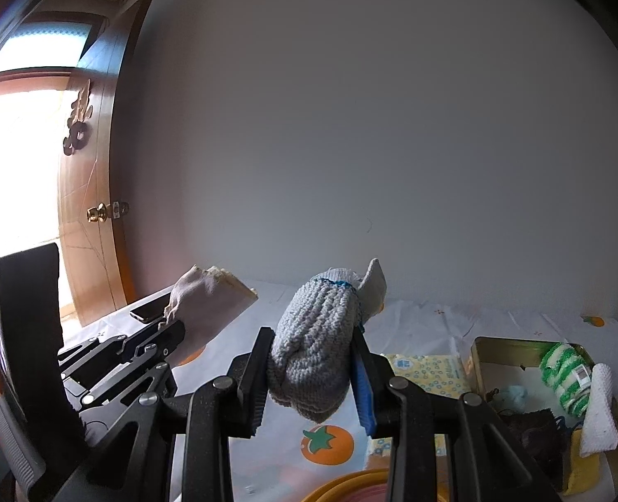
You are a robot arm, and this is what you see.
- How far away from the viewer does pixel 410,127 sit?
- Close to 16.2 in.
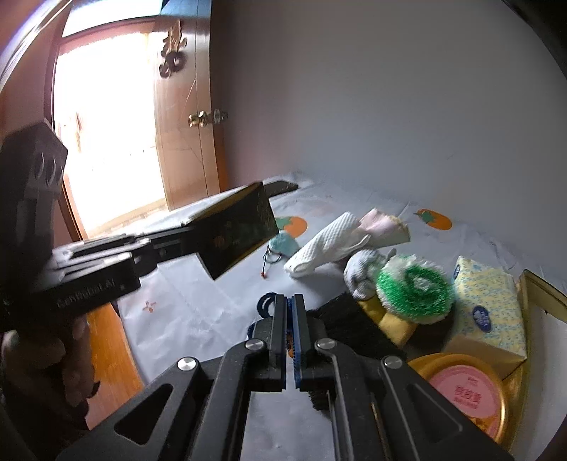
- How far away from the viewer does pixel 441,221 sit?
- Close to 15.3 in.
